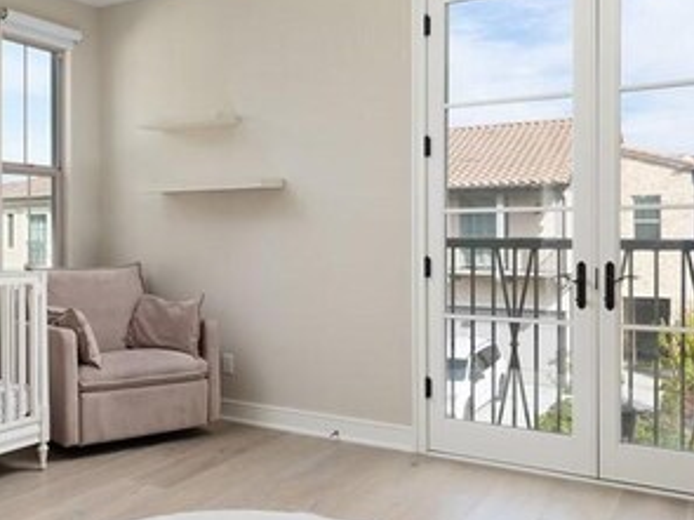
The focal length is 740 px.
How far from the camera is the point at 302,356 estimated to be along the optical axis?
13.5ft

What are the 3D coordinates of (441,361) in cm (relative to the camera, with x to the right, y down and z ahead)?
(42, 49, 382)

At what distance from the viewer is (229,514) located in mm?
2754

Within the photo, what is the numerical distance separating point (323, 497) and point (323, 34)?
235 centimetres

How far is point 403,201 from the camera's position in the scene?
3.83 m

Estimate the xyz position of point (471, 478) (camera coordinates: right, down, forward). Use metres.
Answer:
(0.51, 0.95, 3.47)

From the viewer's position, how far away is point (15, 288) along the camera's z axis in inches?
124

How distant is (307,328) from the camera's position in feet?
13.5

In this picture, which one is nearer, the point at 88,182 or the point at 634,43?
the point at 634,43

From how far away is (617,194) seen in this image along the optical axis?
3.44 meters

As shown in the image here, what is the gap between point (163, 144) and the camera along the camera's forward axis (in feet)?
14.7

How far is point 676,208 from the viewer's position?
3.37 meters

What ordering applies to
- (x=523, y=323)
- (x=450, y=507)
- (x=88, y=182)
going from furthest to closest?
(x=88, y=182)
(x=523, y=323)
(x=450, y=507)

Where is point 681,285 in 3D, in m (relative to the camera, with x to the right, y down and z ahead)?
(1.31, 0.10, 3.40)

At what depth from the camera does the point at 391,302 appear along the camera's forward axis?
3.88 m

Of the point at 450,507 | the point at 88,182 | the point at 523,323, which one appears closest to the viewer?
the point at 450,507

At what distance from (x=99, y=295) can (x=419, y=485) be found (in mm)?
1957

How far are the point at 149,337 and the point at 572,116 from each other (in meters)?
2.40

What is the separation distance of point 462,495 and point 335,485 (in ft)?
1.67

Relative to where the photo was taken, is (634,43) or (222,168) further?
(222,168)

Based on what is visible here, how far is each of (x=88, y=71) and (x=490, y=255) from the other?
274 cm

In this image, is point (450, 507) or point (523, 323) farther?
point (523, 323)

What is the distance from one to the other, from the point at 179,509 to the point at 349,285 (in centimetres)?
156
